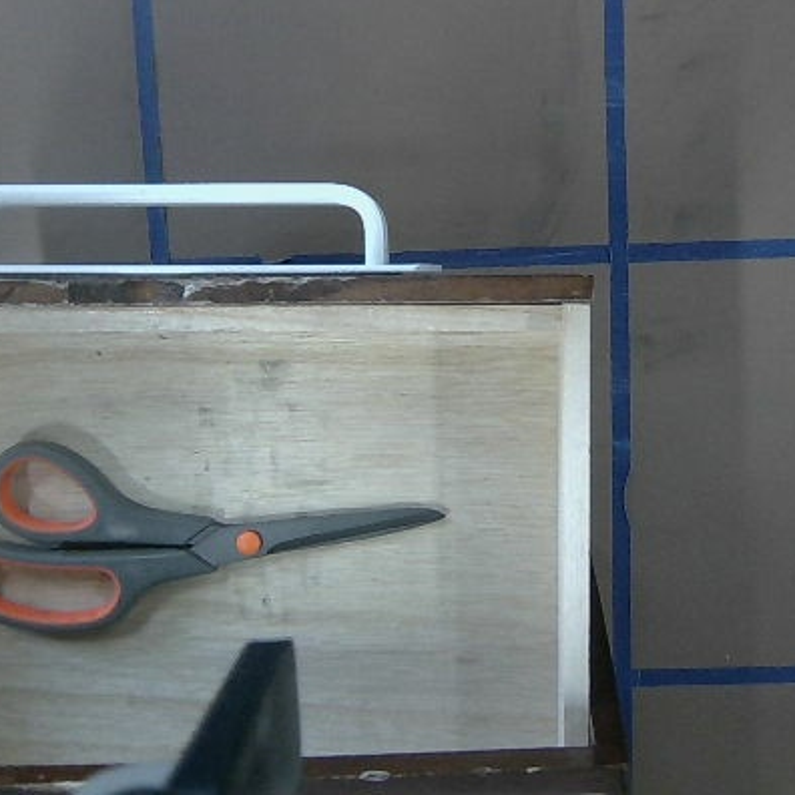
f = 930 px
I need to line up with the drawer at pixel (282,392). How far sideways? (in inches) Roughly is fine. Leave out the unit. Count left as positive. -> +4
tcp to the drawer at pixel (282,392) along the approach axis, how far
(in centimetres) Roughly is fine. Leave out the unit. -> 23
